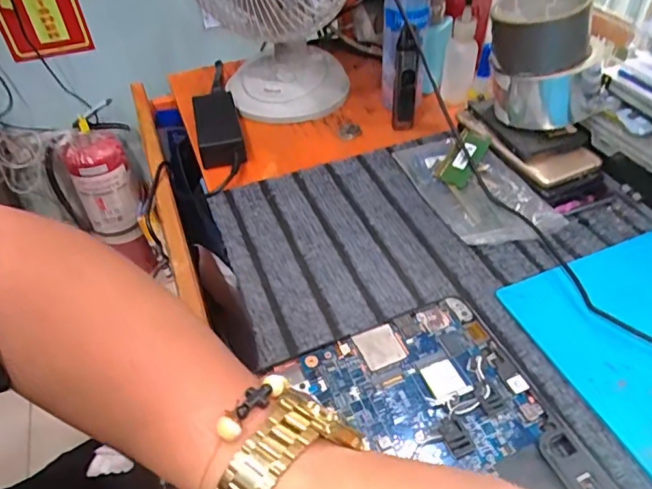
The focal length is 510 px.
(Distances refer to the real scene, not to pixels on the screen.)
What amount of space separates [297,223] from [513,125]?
234 millimetres

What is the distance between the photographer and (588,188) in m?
0.475

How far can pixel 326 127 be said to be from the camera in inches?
23.82

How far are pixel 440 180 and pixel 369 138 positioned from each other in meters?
0.138

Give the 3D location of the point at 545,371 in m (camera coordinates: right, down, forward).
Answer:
(0.151, 0.087, 0.350)

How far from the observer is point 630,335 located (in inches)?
14.42

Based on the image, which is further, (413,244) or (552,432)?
(413,244)

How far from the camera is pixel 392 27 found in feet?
1.822

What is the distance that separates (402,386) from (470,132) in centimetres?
29.2

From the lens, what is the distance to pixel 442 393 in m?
0.319

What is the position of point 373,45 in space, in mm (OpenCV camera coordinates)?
(70, -292, 746)

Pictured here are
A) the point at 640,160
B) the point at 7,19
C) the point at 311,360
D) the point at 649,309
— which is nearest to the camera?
the point at 311,360

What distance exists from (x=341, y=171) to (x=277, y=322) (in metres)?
0.196

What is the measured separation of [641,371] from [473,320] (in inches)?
4.59

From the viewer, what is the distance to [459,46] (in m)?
0.568

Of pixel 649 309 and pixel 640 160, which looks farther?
pixel 640 160

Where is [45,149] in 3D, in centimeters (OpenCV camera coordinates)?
(-79.8, -27.1, 144.5)

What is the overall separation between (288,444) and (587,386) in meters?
0.234

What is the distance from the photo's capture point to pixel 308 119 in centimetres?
61.7

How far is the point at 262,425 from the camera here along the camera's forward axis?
21.3cm

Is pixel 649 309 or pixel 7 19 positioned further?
pixel 7 19

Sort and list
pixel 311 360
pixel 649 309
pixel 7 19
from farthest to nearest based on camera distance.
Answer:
pixel 7 19, pixel 649 309, pixel 311 360

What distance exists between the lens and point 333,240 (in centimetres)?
44.6
